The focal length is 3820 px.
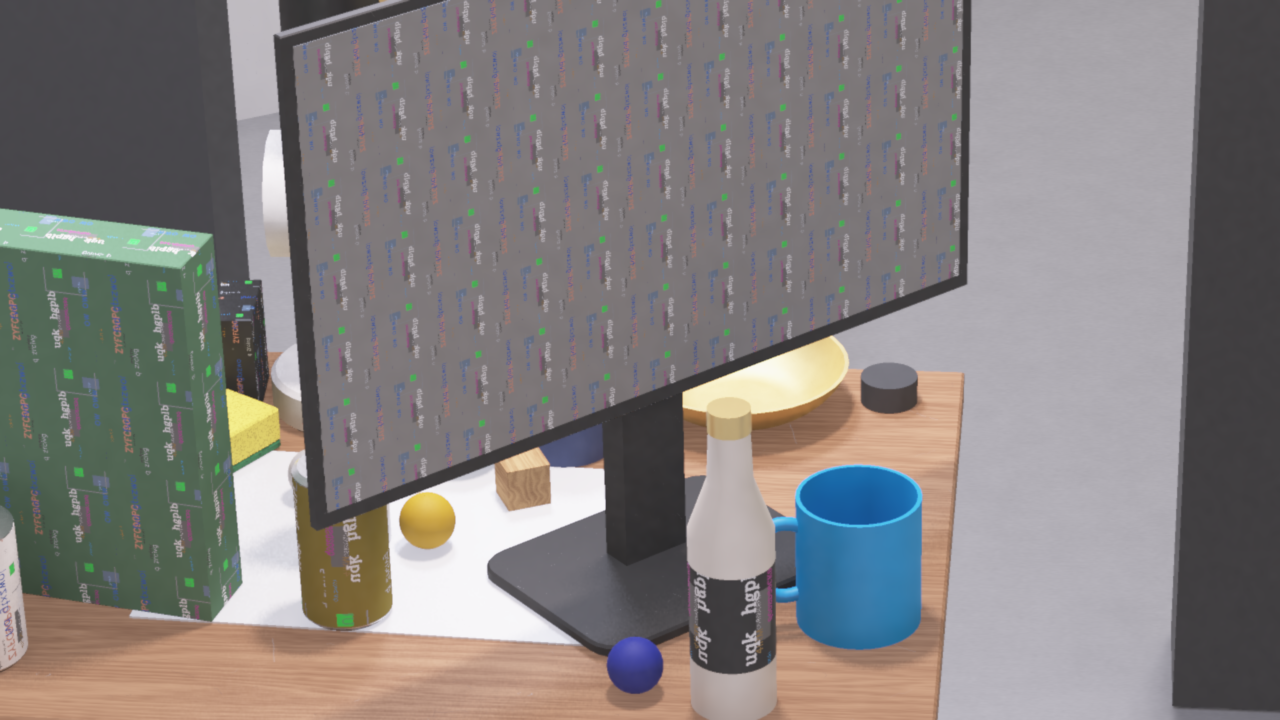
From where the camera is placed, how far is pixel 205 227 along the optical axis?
4630 millimetres

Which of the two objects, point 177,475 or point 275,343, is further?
point 275,343

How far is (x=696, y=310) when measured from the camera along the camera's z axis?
2.734 metres

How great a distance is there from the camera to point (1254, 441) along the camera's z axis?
12.950ft

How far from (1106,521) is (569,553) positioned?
5.760 ft

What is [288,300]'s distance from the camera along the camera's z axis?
5.037m

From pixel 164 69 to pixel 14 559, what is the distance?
191.3 centimetres

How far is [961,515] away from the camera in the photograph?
4.489 metres

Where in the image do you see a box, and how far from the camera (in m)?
(244, 337), 3.006 m

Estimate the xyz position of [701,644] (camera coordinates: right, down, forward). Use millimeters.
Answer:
(42, 195, 2611)

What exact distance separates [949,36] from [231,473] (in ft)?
2.008

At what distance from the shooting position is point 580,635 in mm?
2717

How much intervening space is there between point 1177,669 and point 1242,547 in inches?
6.52

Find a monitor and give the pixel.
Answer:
(599, 244)

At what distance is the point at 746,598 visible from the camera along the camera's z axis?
8.480ft

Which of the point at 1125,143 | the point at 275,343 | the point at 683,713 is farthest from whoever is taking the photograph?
the point at 1125,143

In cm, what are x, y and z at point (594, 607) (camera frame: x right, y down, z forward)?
(-3.3, 17.8, 274.8)

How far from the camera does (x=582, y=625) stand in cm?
272.7

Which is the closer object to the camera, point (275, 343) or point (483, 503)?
point (483, 503)
